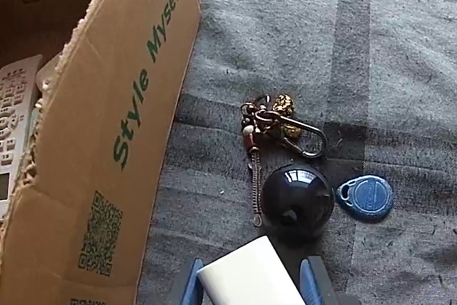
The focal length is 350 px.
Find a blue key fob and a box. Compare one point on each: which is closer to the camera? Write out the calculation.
Blue key fob: at (366, 198), depth ≈ 19.8 cm
Box: at (123, 100), depth ≈ 14.7 cm
Compare the depths: 14.7 < 19.8
Closer to the camera: box
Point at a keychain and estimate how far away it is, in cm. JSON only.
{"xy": [279, 123], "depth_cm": 21.7}
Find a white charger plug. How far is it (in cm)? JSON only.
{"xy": [254, 299], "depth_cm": 10.1}
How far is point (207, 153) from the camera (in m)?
0.214
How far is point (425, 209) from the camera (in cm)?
19.5
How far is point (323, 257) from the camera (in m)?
0.189
